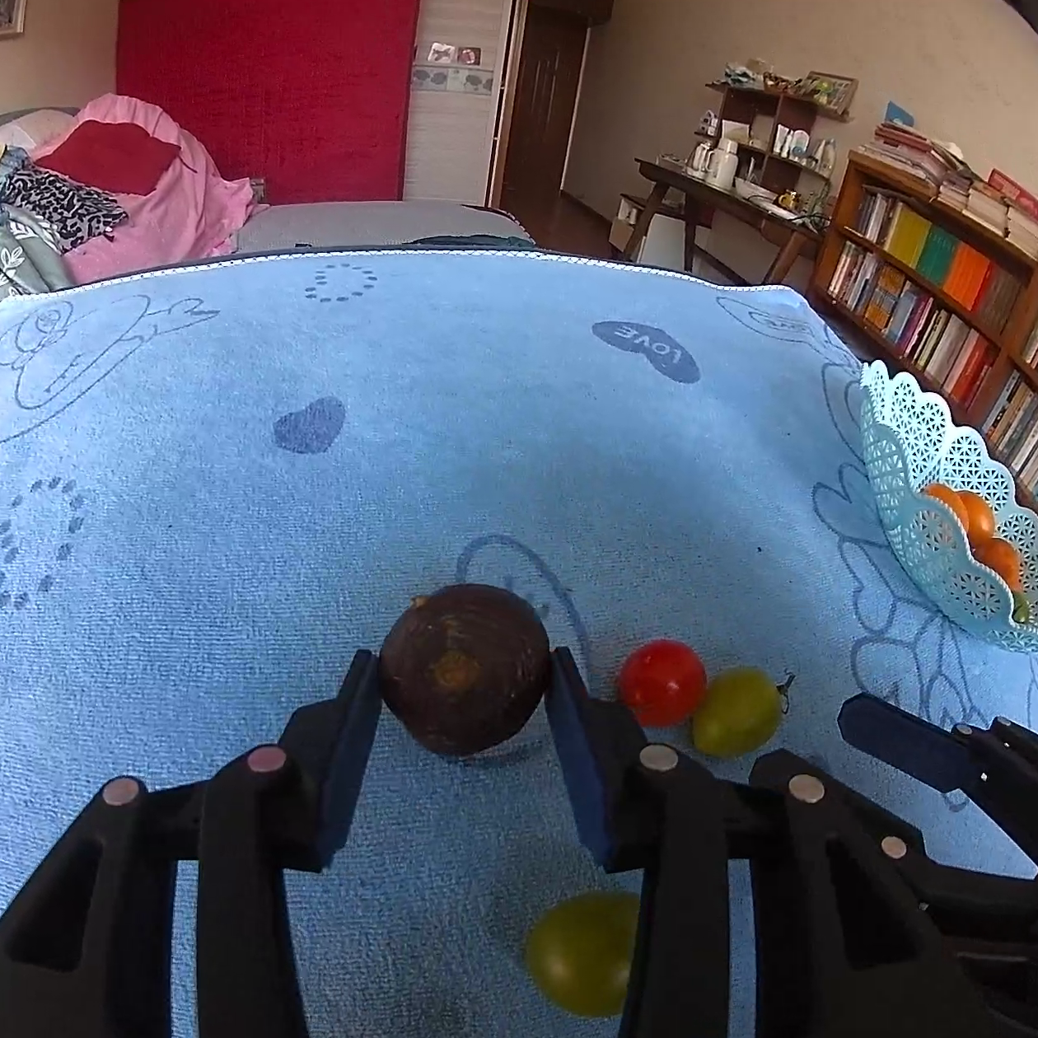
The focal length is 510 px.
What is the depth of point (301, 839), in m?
0.06
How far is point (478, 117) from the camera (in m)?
2.35
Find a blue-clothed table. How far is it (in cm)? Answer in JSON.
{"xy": [385, 449], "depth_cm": 20.4}
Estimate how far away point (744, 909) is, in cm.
10.3
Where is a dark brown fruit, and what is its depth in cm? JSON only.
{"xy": [465, 679], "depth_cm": 10.7}
